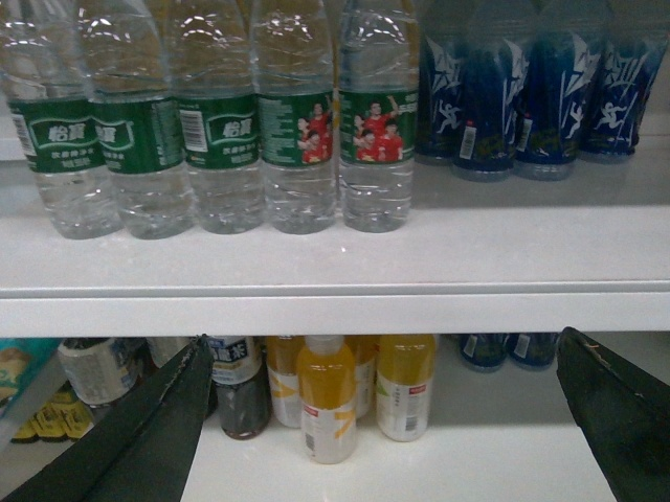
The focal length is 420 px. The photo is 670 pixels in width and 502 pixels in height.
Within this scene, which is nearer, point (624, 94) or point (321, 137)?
point (321, 137)

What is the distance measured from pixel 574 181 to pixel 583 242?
0.517 feet

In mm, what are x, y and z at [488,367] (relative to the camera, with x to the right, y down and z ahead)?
(210, 155, 612)

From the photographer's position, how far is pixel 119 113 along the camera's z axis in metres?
0.306

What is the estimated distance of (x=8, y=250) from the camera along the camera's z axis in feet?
1.148

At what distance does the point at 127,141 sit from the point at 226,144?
73mm

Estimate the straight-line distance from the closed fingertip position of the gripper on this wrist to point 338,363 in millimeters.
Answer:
343

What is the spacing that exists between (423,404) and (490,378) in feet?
0.560

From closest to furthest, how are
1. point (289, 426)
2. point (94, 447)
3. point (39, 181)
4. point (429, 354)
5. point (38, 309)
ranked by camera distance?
point (94, 447) → point (38, 309) → point (39, 181) → point (429, 354) → point (289, 426)

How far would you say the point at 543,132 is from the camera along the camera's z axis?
454 millimetres

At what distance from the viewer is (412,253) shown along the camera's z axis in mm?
335

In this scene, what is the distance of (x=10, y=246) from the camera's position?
35.8 cm

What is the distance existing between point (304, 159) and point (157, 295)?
5.87 inches

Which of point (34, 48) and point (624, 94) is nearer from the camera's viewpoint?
point (34, 48)

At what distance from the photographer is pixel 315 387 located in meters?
0.437

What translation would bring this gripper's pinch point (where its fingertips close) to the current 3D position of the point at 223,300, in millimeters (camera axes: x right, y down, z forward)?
(-93, 4, 193)

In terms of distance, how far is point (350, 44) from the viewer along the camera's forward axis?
0.299m

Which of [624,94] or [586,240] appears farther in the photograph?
[624,94]

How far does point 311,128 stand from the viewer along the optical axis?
32.0 cm

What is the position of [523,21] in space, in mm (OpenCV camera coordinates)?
(176, -237, 408)

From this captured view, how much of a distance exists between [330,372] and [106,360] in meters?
0.235

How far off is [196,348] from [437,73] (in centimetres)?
47.2

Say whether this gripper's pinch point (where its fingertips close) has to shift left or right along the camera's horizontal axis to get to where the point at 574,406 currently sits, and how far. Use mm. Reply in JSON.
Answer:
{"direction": "right", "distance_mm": 43}

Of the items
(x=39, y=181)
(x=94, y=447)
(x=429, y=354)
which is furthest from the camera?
(x=429, y=354)

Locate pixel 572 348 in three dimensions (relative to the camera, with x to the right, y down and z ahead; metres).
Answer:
(0.052, 0.020, 0.095)

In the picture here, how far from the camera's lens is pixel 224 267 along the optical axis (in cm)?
31.9

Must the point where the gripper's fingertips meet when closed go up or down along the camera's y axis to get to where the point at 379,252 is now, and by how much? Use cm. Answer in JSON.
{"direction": "up", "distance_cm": 3.0}
